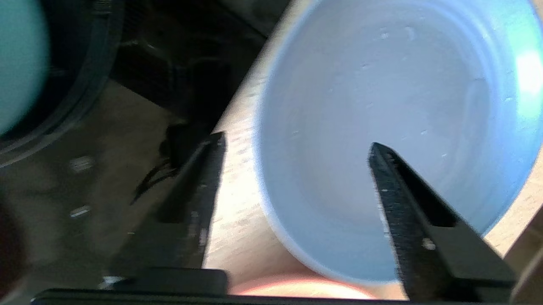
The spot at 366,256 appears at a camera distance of 190 mm.
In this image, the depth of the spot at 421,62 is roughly 183 mm.
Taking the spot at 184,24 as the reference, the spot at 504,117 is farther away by 67 mm.
